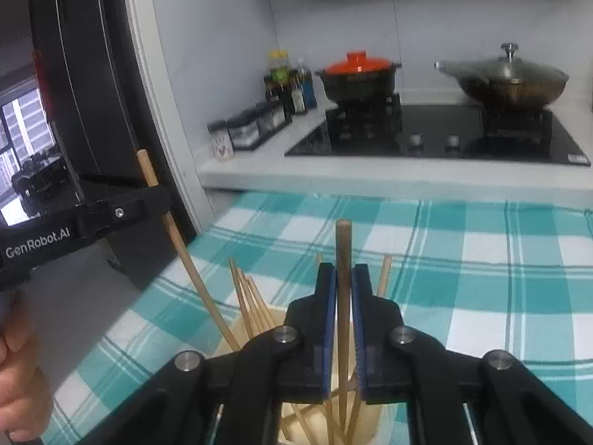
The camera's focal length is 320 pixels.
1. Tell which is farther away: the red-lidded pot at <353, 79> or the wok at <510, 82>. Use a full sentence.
Of the red-lidded pot at <353, 79> and the wok at <510, 82>, the one sitting further away is the red-lidded pot.
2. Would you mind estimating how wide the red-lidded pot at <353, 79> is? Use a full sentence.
The true width of the red-lidded pot at <353, 79> is 200 mm.
